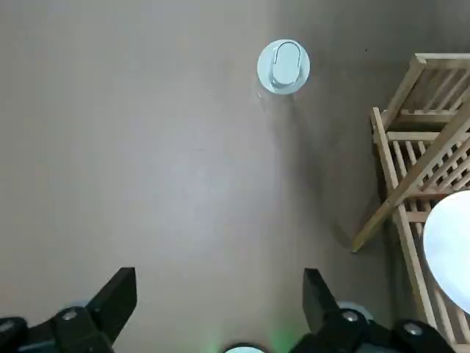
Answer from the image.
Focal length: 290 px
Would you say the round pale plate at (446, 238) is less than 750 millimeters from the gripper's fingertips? Yes.
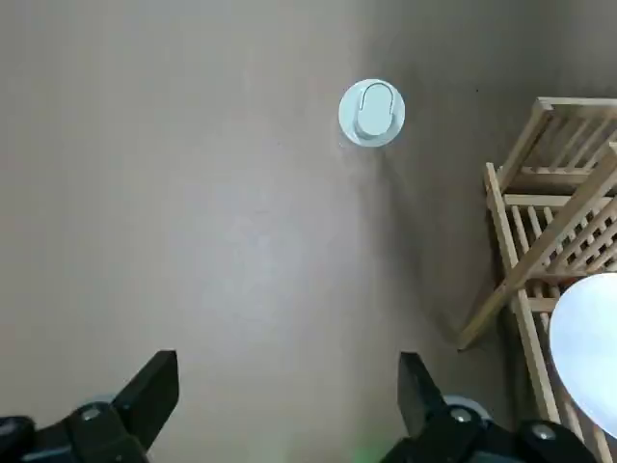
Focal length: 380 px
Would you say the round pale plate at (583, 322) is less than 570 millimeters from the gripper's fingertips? Yes.
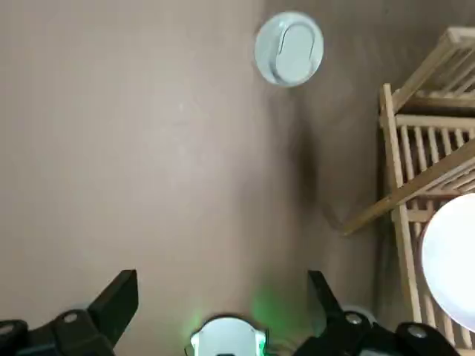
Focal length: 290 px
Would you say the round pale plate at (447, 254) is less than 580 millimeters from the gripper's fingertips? Yes.
